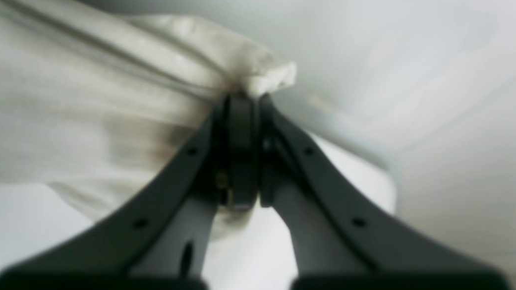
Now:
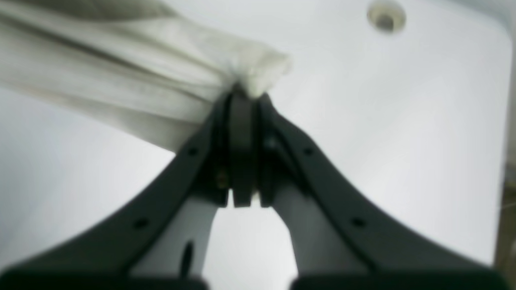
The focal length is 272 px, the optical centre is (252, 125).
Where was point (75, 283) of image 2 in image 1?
on the gripper
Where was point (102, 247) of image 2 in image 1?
on the gripper
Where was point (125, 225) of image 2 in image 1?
on the gripper
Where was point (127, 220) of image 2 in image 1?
on the gripper
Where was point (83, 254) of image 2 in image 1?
on the gripper
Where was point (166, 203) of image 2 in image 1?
on the gripper
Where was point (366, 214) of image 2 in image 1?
on the gripper
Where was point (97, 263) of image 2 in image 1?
on the gripper
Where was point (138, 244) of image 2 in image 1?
on the gripper
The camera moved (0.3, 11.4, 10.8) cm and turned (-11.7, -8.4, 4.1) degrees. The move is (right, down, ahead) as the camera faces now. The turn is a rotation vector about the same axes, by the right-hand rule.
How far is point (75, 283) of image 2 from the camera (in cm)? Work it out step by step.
Match in image 1: it moves with the camera, so can't triangulate
Depth by eye ~ 3.8 cm
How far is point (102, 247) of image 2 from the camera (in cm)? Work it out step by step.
Match in image 1: it moves with the camera, so can't triangulate
Depth by eye ~ 5.1 cm
